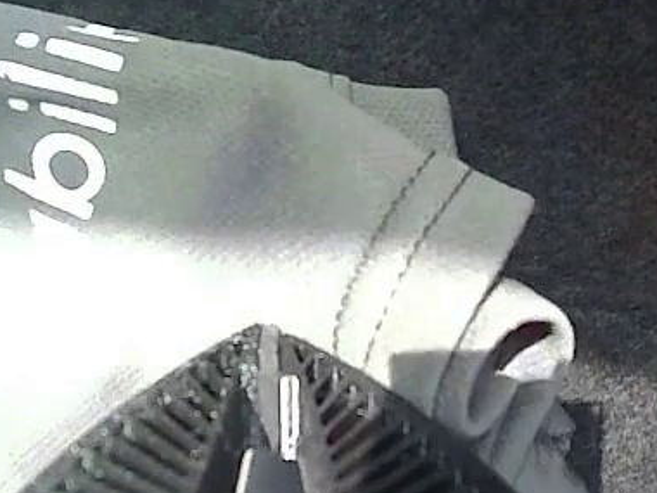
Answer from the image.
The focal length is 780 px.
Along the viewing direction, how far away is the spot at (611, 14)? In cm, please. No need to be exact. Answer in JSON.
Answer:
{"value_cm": 16}
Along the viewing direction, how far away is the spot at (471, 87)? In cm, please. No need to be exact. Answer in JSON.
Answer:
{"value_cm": 17}
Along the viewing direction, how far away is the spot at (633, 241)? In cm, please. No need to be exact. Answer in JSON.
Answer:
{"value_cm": 17}
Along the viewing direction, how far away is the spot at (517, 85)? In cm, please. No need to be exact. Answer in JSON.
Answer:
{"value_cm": 17}
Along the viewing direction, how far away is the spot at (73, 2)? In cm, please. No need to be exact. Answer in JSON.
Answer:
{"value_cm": 16}
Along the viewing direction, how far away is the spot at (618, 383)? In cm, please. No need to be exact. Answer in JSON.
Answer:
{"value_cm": 19}
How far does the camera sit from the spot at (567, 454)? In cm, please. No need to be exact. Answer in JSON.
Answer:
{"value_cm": 19}
